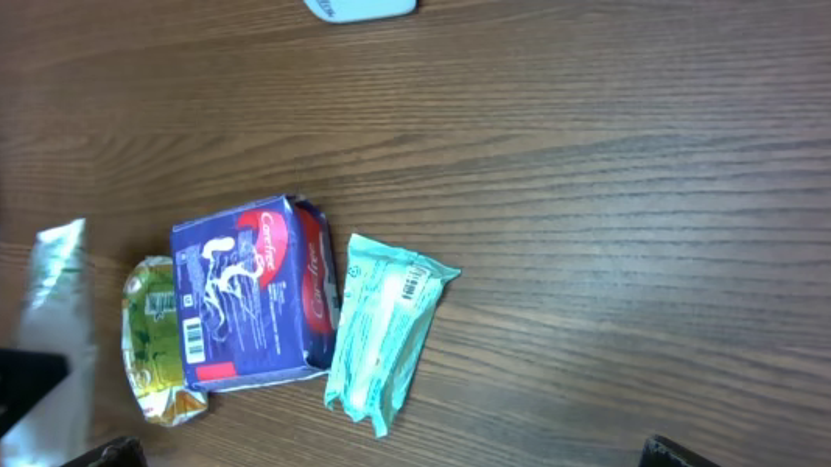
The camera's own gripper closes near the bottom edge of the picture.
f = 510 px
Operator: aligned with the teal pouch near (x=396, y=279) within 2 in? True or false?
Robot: false
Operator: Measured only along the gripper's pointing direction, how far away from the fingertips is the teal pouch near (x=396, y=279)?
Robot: 0.248 m
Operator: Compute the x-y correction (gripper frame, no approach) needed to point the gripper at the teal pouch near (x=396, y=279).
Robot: right by 0.003 m; down by 0.076 m
